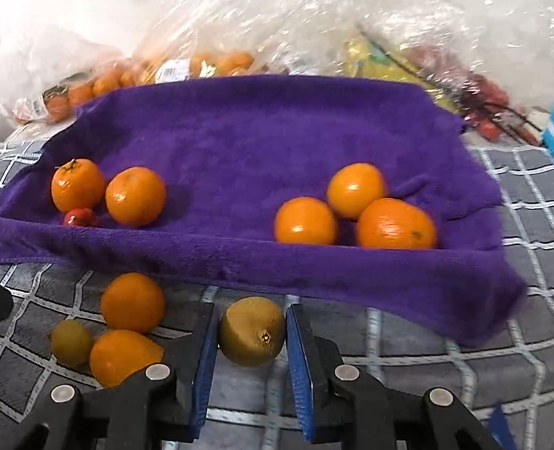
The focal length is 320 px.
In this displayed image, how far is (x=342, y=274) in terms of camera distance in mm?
137

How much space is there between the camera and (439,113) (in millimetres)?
217

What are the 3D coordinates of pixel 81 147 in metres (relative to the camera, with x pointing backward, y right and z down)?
(-0.239, -0.176, -0.072)

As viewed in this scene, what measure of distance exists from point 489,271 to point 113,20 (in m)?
0.54

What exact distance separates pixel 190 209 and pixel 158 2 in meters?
0.35

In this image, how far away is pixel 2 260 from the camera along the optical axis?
0.17 meters

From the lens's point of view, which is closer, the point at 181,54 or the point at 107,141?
the point at 107,141

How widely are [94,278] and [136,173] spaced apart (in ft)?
0.23

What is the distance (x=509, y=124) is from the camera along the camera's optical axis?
253mm

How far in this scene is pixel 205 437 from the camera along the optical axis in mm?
110

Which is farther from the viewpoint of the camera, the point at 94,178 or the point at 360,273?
the point at 94,178

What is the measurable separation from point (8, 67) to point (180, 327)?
1.170ft

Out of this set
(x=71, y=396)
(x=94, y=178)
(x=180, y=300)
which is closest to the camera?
(x=71, y=396)

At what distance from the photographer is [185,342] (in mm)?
89

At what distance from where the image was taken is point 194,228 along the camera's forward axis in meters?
0.19

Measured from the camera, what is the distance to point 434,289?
0.432 ft

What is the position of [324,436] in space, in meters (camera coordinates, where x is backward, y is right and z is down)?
(-0.065, 0.013, 0.052)

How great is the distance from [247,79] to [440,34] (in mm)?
204

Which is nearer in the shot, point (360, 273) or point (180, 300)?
point (360, 273)

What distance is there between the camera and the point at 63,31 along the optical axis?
0.27 metres

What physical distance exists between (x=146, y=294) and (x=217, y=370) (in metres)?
0.05

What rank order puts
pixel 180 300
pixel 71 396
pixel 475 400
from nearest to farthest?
pixel 71 396, pixel 475 400, pixel 180 300

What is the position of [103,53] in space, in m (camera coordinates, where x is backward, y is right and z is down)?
(-0.339, -0.234, -0.241)
